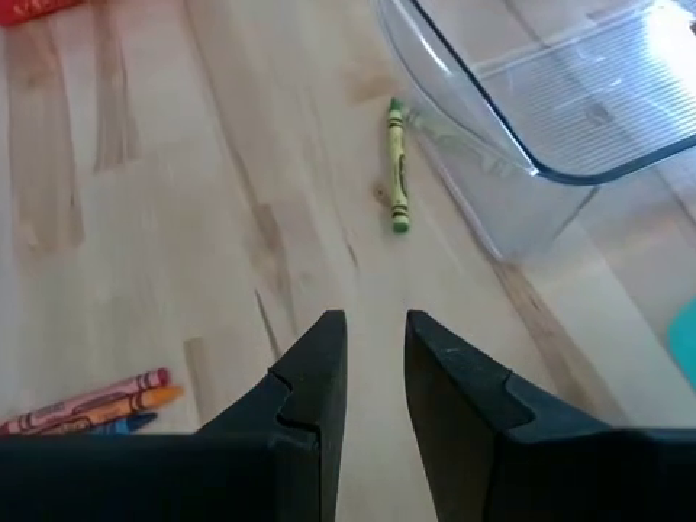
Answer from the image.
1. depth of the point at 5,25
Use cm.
35.6 cm
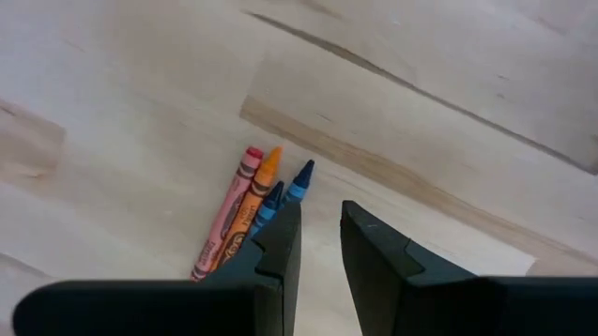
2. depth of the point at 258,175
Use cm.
14.2 cm
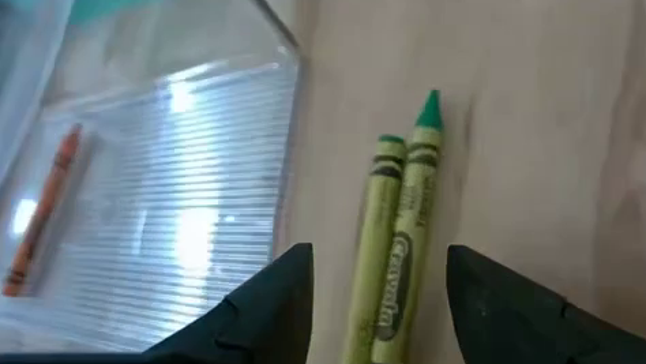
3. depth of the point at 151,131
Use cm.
21.4 cm
